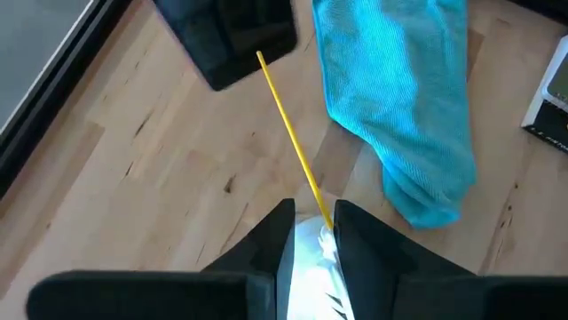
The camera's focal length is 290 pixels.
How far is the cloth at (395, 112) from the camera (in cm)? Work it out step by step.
True size ≈ 13.2 cm
Edges: (330, 116), (467, 108)
Apparent size = √((467 − 330)² + (116 − 108)²) = 137 px
Depth = focal length × true size ÷ apparent size = 290 × 13.2 ÷ 137 = 27.9 cm
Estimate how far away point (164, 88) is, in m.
0.280
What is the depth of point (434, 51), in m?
0.283
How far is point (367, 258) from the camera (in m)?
0.072
